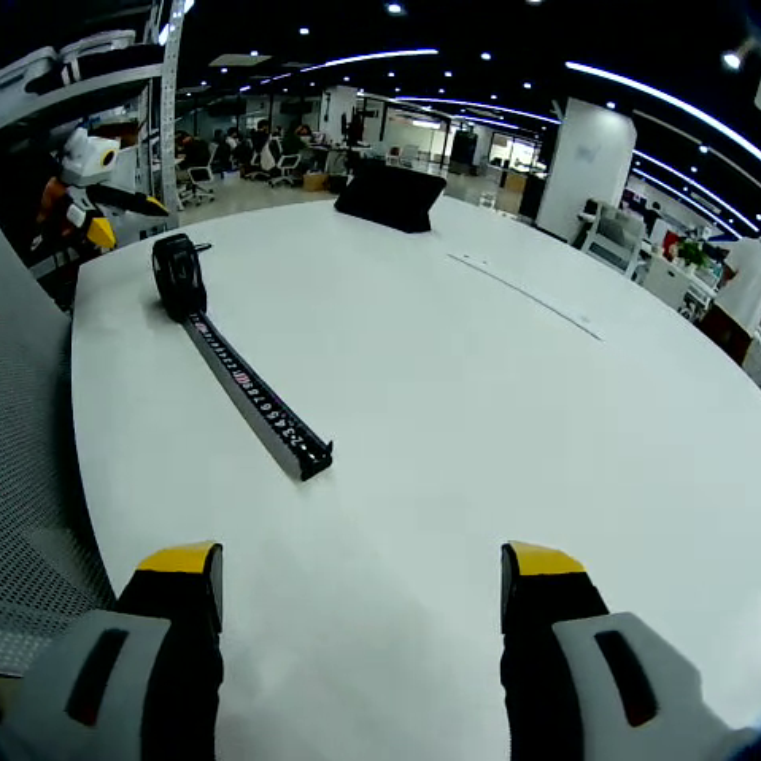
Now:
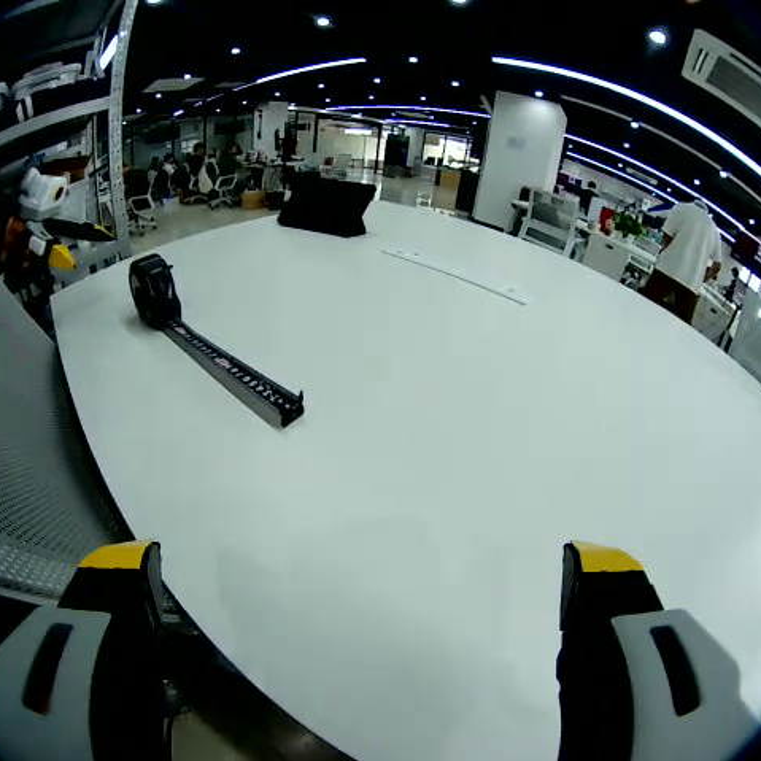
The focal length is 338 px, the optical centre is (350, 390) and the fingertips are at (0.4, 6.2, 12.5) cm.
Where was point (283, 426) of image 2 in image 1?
[303, 480]
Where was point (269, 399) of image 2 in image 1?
[289, 442]
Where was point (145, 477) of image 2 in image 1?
[133, 516]
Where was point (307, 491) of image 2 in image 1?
[320, 573]
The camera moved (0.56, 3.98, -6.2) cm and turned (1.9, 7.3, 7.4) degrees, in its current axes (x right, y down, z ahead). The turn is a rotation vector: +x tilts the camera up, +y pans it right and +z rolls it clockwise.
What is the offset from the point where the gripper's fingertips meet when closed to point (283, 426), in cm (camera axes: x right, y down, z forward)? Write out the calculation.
In image 1: (303, 480)
Lens distortion: small
With the camera's turn undone = (303, 480) rotated by (-1.9, -7.3, -7.4) degrees = (271, 503)
Disparity in y = 503 - 426 = 77 px
Pixels from centre = 503 - 390 = 113 px
Depth = (focal length * move down - pixels from centre * move ahead) / disparity = (338 * 3.98 - 113 * (-6.2)) / 77 = (1345.24 - (-700.6)) / 77 = 2045.84 / 77 = 26.6 cm
Right of the camera = (x - centre x) * depth / focal length = (283 - 350) * 26.6 / 338 = -5.3 cm
Down from the camera = (y - centre y) * depth / focal length = (426 - 390) * 26.6 / 338 = 2.8 cm
From the fingertips = (right, down, depth) - fingertips = (-5.3, 2.8, 26.6) - (0.4, 6.2, 12.5) = (-5.7, -3.4, 14.1) cm
If I closed now, would that point be between the fingertips? no
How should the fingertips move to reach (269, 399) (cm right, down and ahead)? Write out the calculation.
In image 1: (289, 442)
Lens distortion: small
With the camera's turn undone = (289, 442) rotated by (-1.9, -7.3, -7.4) degrees = (251, 466)
Disparity in y = 466 - 399 = 67 px
Pixels from centre = 466 - 390 = 76 px
Depth = (focal length * move down - pixels from centre * move ahead) / disparity = (338 * 3.98 - 76 * (-6.2)) / 67 = (1345.24 - (-471.2)) / 67 = 1816.44 / 67 = 27.1 cm
Right of the camera = (x - centre x) * depth / focal length = (269 - 350) * 27.1 / 338 = -6.5 cm
Down from the camera = (y - centre y) * depth / focal length = (399 - 390) * 27.1 / 338 = 0.7 cm
From the fingertips = (right, down, depth) - fingertips = (-6.5, 0.7, 27.1) - (0.4, 6.2, 12.5) = (-6.9, -5.5, 14.6) cm
If I closed now, would that point be between the fingertips? no
